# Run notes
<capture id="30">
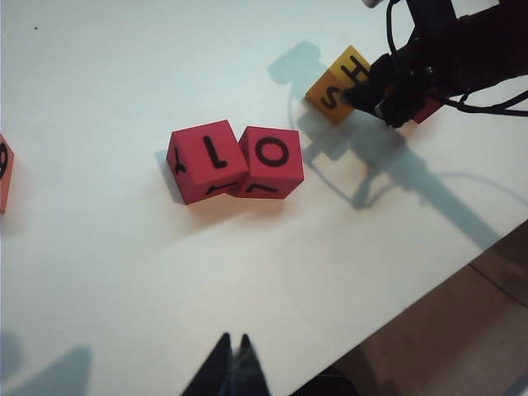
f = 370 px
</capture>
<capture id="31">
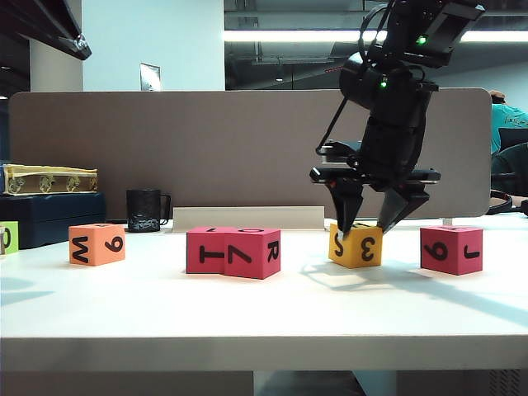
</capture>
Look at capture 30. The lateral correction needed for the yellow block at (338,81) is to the right.
